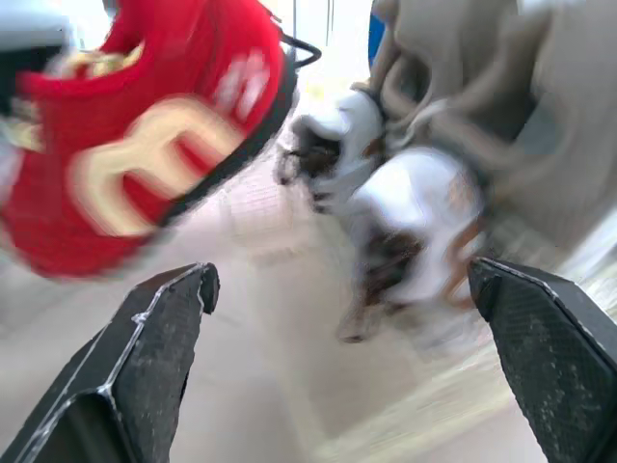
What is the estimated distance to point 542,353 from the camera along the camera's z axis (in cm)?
7.3

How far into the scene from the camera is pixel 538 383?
7.5 centimetres

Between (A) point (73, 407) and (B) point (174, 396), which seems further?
(B) point (174, 396)

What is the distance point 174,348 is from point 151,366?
11 millimetres

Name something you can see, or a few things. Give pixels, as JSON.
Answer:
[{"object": "tan shoes", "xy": [482, 126]}, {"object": "held red shoe", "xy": [145, 134]}]

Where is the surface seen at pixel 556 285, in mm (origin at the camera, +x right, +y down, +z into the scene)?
(51, 10, 74)

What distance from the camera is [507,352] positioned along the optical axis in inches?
3.44

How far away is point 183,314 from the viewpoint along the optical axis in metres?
0.086

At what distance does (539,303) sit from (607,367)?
18 millimetres

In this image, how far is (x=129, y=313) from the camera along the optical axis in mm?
70

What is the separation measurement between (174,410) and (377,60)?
0.279 m

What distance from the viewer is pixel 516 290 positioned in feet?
0.272

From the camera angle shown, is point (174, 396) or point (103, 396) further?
point (174, 396)

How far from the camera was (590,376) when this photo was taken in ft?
0.199

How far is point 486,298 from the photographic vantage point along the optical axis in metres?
0.096

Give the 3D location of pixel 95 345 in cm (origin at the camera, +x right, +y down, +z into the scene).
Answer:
(-3.6, 1.9, 6.4)
